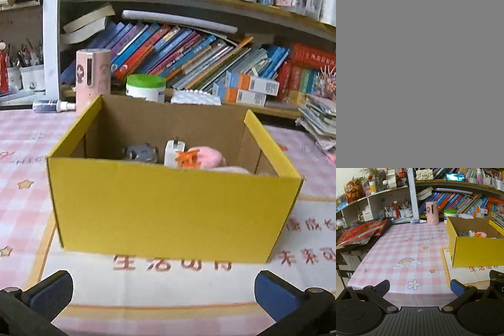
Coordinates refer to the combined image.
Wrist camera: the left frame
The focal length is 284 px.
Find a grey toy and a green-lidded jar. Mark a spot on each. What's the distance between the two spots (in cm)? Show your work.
Grey toy: at (140, 152), depth ≈ 40.5 cm
Green-lidded jar: at (145, 87), depth ≈ 58.4 cm
Difference across the image ≈ 18.1 cm
Depth difference = 58.4 - 40.5 = 17.9 cm
Total distance = sqrt(difference across the image^2 + depth difference^2) = sqrt(18.1^2 + 17.9^2) = 25.5 cm
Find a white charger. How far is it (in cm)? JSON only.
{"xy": [173, 149], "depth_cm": 41.5}
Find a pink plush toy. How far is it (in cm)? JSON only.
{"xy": [206, 157], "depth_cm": 39.0}
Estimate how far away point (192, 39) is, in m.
0.669
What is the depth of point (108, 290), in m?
0.271
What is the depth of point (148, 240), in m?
0.293
